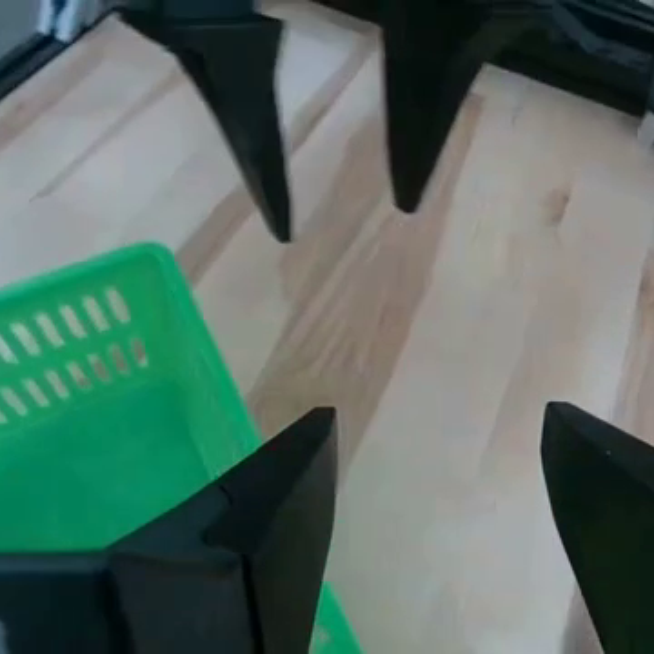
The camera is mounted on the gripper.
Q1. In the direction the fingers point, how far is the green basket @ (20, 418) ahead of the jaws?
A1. Close to 8.2 centimeters.

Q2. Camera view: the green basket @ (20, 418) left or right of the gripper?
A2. It's left for the green basket @ (20, 418).

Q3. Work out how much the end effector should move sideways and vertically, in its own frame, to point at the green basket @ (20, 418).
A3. The gripper should go 13.5 centimeters to the left and 4.4 centimeters down.

